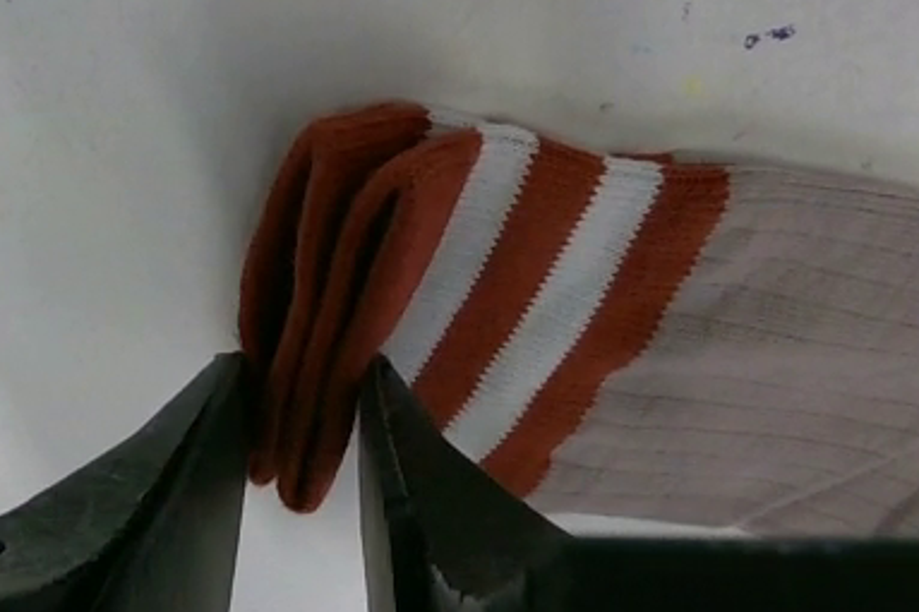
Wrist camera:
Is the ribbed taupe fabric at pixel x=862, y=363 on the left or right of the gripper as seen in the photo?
right
